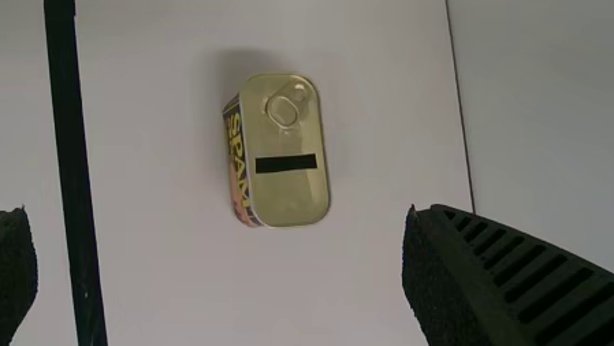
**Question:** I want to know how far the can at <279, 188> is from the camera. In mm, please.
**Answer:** 343 mm

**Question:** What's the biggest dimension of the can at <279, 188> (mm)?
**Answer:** 98 mm

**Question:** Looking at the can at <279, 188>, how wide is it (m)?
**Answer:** 0.065 m

